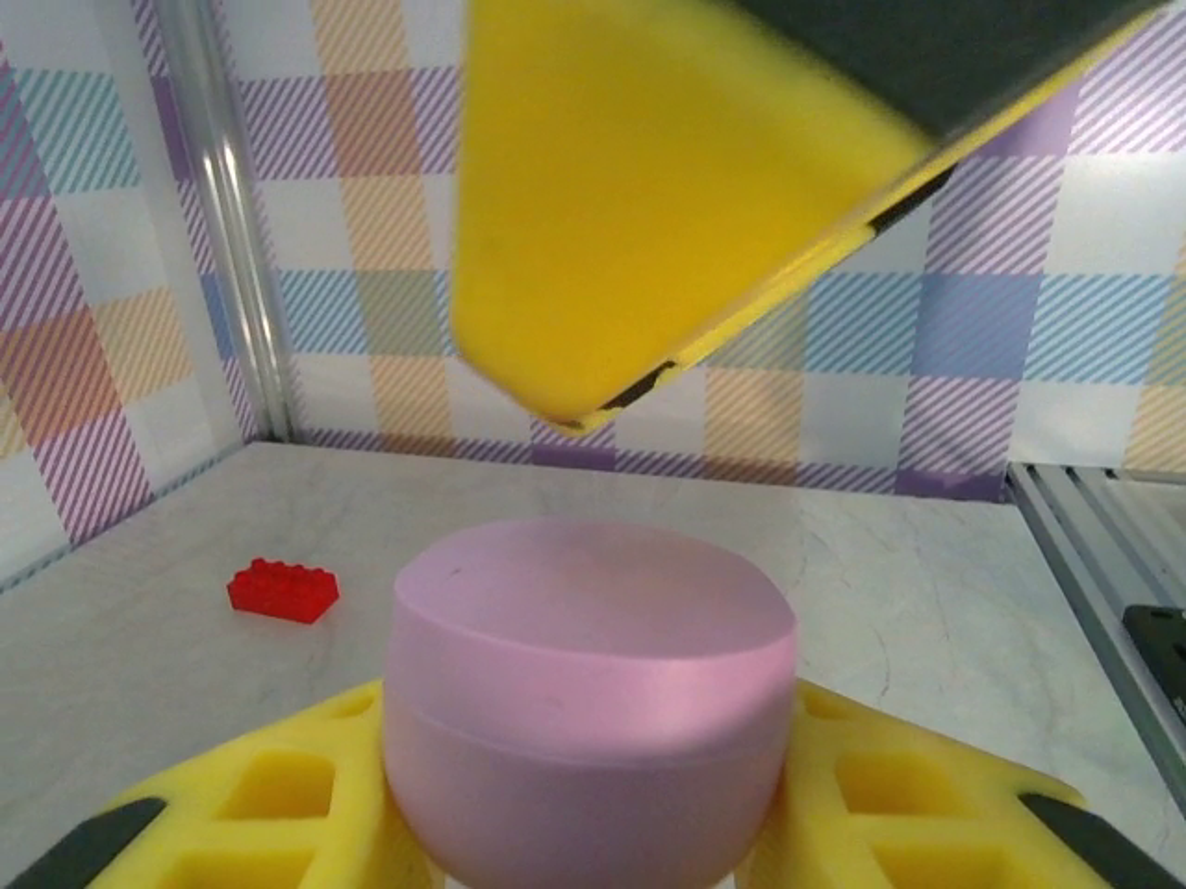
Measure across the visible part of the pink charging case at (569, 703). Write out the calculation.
Actual size ≈ 3.5 cm
Opposite edges: (384, 703), (792, 703)
Size in the image = 792 - 384 = 408 px
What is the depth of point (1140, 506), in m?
0.551
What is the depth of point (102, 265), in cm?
60.8
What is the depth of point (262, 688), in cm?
41.2
